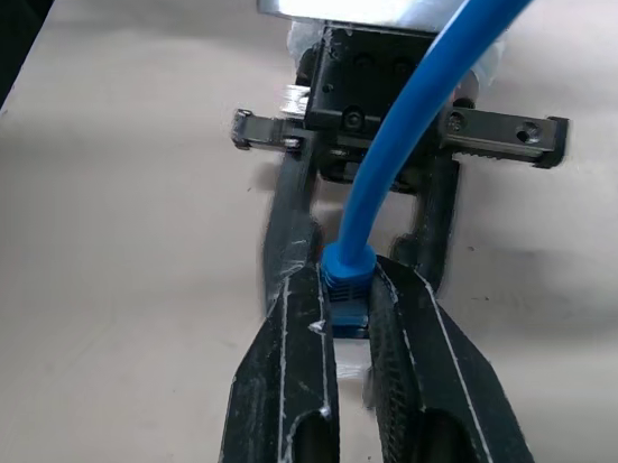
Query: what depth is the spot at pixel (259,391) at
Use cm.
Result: Somewhere near 6.2 centimeters.
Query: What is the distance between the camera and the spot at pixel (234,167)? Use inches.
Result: Close to 6.4 inches.
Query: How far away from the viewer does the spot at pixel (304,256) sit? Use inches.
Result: Maybe 4.6 inches.
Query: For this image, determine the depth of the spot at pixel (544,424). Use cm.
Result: Depth: 12.1 centimeters.
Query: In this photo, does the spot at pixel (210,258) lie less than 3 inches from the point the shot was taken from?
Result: no
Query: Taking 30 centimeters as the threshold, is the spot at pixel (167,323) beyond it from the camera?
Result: no
